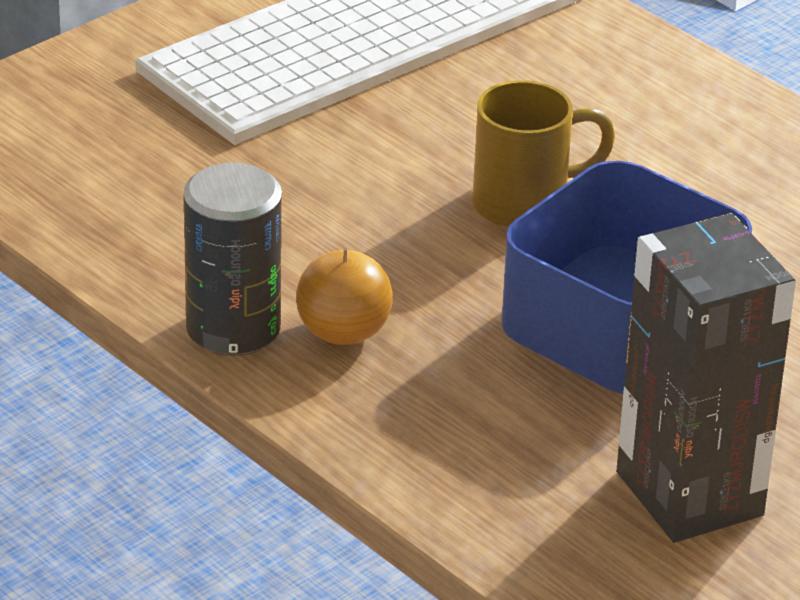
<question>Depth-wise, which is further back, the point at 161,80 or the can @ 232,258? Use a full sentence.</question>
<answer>Of the pair the point at 161,80 and the can @ 232,258, the one farther out is the point at 161,80.</answer>
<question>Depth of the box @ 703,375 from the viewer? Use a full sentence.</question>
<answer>The box @ 703,375 appears at a camera distance of 1.84 metres.</answer>
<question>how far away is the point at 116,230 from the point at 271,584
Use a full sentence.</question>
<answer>The straight-line distance between the point at 271,584 and the point at 116,230 is 1.08 metres.</answer>
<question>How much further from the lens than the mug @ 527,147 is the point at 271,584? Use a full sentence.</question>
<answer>Relative to the mug @ 527,147, the point at 271,584 is further back by 1.04 metres.</answer>
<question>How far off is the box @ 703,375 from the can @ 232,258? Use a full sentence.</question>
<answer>The Euclidean distance from the can @ 232,258 to the box @ 703,375 measures 0.35 metres.</answer>
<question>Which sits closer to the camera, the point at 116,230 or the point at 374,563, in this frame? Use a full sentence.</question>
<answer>For the point at 116,230 versus the point at 374,563, closer to the camera is the point at 116,230.</answer>
